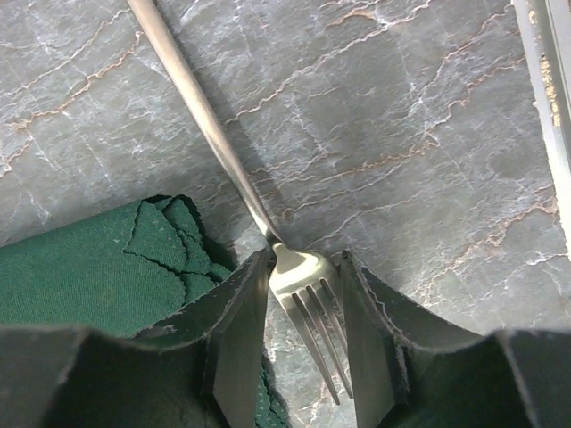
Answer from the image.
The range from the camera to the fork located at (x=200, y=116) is 0.150 m.
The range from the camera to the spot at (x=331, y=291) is 0.153 m.
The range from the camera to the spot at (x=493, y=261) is 0.145 m.
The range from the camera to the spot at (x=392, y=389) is 0.058 m.
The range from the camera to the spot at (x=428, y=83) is 0.138 m.
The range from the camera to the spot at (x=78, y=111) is 0.158 m.
